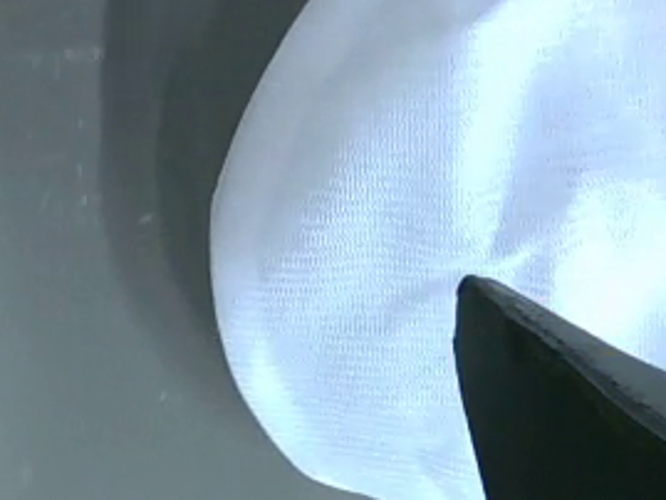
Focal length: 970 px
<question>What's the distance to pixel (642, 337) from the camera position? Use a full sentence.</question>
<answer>The estimated depth of pixel (642, 337) from the camera is 7.6 in.</answer>
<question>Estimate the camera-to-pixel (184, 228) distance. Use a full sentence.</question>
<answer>From the lens, pixel (184, 228) is about 9.4 in away.</answer>
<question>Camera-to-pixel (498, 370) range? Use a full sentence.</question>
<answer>The distance from the camera to pixel (498, 370) is 5.3 in.</answer>
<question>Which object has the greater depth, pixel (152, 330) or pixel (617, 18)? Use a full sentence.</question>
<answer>When pixel (152, 330) and pixel (617, 18) are compared by camera distance, the farther is pixel (152, 330).</answer>
